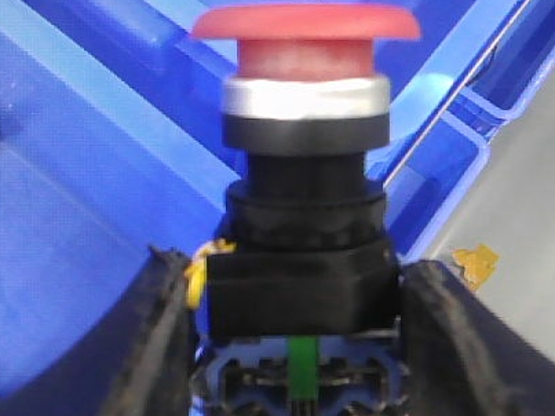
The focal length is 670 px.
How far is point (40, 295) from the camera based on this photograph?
0.386m

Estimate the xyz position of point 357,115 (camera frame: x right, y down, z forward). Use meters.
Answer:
(0.013, -0.015, 0.105)

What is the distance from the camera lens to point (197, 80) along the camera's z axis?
1.047ft

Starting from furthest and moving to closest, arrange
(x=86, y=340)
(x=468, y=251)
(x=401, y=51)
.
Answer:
(x=468, y=251) → (x=401, y=51) → (x=86, y=340)

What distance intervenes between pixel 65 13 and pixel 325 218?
0.252 m

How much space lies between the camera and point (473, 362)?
3.29 inches

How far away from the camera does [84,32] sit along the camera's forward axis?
31.9 centimetres

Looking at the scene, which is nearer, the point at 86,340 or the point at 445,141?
the point at 86,340

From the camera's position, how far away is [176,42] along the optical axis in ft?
0.987

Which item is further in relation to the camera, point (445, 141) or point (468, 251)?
point (468, 251)

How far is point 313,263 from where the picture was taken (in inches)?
4.27

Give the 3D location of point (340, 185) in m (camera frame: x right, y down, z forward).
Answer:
(0.010, -0.004, 0.110)

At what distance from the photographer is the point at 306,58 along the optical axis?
103 millimetres

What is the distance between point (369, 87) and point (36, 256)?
1.072 ft

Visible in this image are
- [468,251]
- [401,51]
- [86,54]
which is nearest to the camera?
[86,54]

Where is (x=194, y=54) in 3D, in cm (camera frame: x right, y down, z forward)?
(-3.8, -7.0, 30.3)

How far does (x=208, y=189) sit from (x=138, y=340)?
6.59 inches

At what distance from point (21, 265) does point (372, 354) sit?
12.55 inches

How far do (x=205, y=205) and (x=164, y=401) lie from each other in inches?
6.51

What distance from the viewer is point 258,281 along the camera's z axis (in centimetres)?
10.9

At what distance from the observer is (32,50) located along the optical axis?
262mm

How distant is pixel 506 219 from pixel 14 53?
1.164 m
